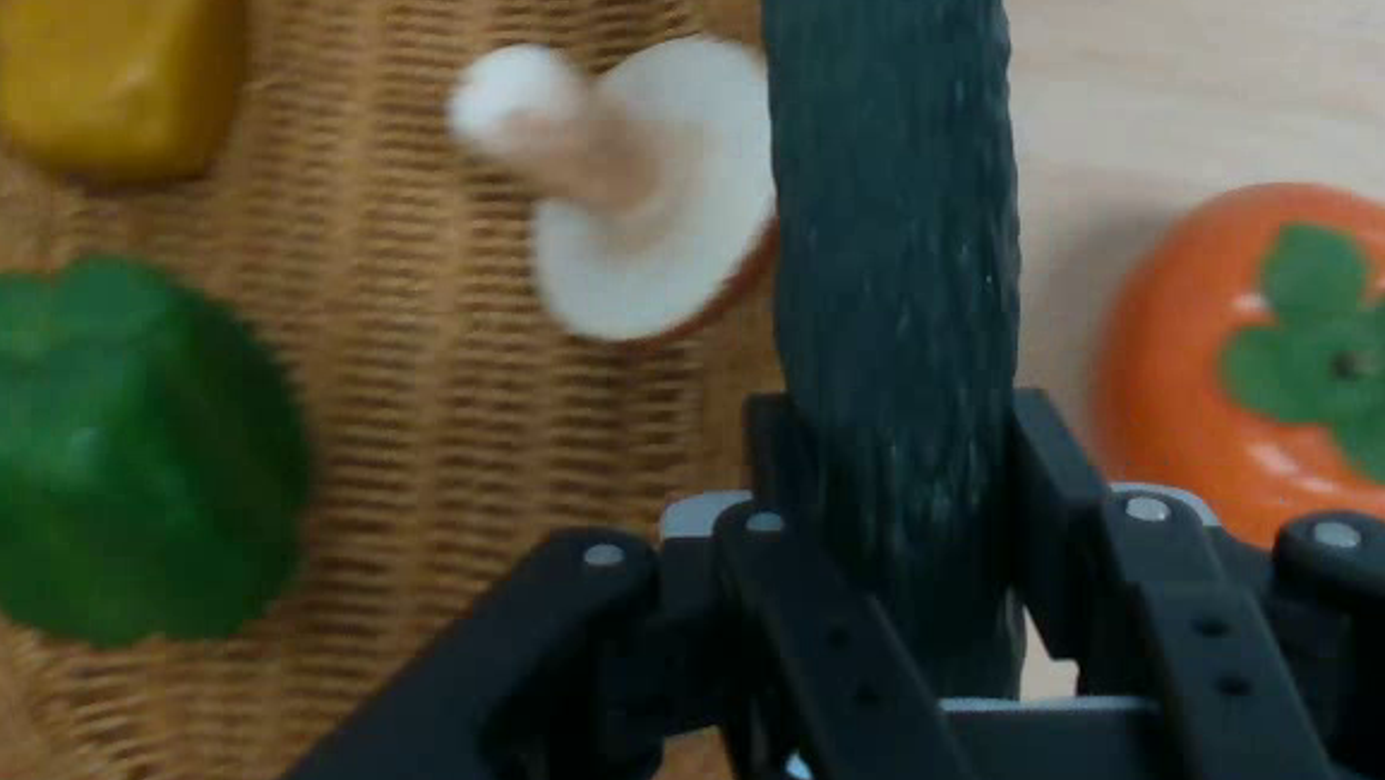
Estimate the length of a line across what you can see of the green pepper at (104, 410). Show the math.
Actual size: about 8.3 cm
Edge pixels: (91, 257), (124, 642)
Size in the image = sqrt((124 - 91)^2 + (642 - 257)^2) = 386 px
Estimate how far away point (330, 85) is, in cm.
38.8
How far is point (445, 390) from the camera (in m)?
0.36
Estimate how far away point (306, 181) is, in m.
0.38
